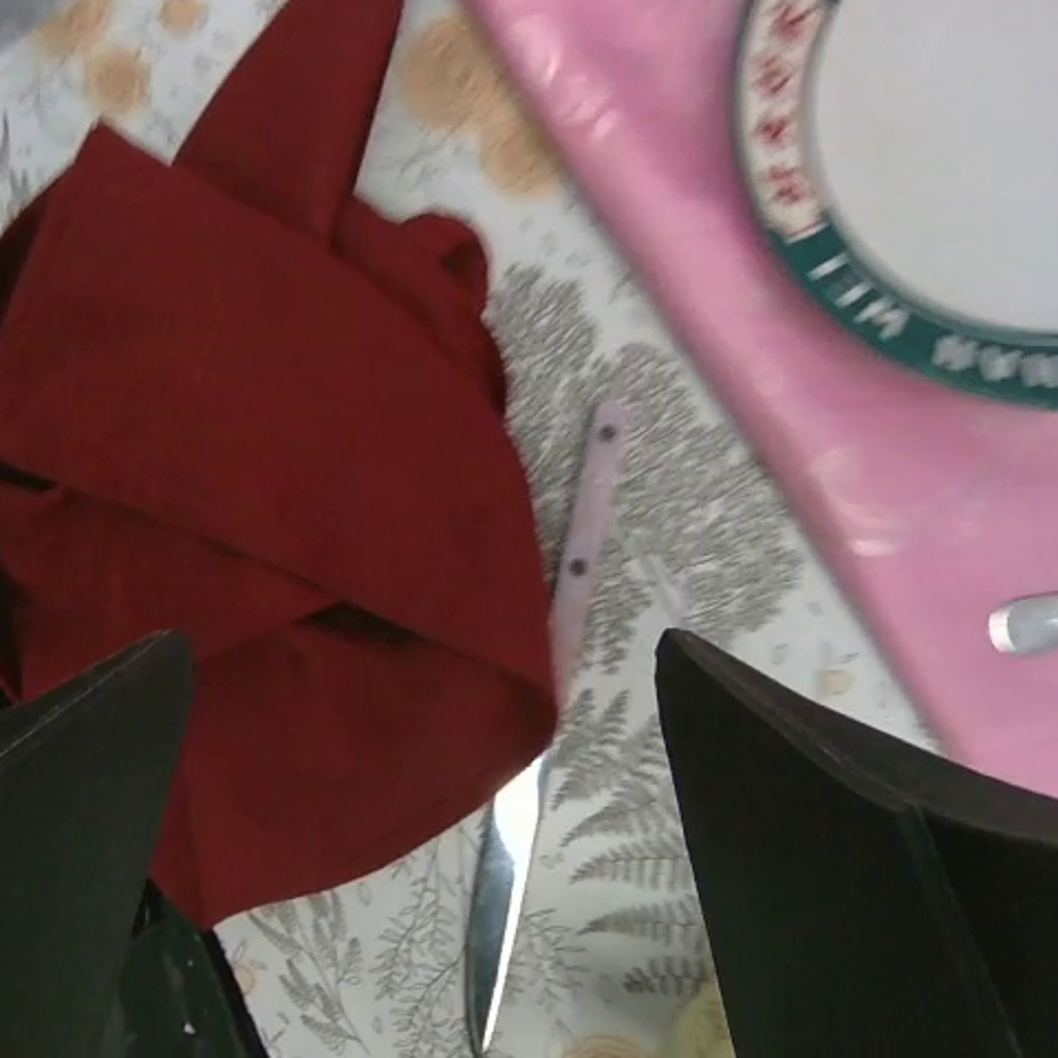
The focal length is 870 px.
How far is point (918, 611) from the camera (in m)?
0.272
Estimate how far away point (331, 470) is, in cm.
27.3
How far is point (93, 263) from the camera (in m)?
0.262
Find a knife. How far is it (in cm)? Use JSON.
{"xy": [512, 816], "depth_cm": 30.4}
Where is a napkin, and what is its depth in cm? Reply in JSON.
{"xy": [948, 505], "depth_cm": 27.1}
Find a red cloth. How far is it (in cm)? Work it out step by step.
Pixel: (210, 413)
Opposite edges: (96, 130), (349, 877)
Size in the image = sqrt((349 - 96)^2 + (877 - 130)^2) = 789 px
Real size: about 26.3 cm
Depth = focal length * real size / size in the image = 870 * 26.3 / 789 = 29.0 cm
